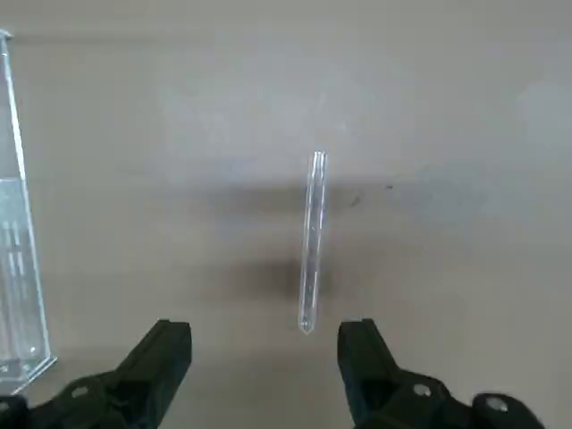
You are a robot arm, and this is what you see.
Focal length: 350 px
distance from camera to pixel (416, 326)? 35.5 centimeters
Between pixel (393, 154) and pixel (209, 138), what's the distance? 17.1 centimeters
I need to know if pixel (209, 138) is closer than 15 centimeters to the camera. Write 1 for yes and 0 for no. 0
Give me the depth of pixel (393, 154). 32.3 centimeters
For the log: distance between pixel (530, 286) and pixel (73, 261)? 45.7 centimeters
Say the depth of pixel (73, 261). 33.3 centimeters
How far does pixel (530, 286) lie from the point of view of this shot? 35.0 centimeters
